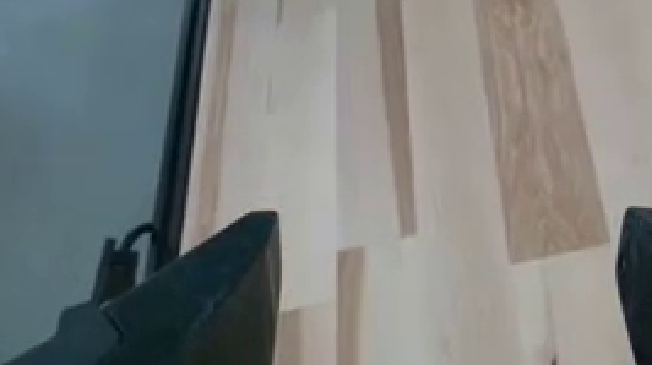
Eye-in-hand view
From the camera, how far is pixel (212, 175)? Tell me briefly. About 0.479 m.
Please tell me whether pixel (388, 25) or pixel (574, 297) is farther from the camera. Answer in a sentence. I'd go with pixel (388, 25).
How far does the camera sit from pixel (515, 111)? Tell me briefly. About 0.402 m.
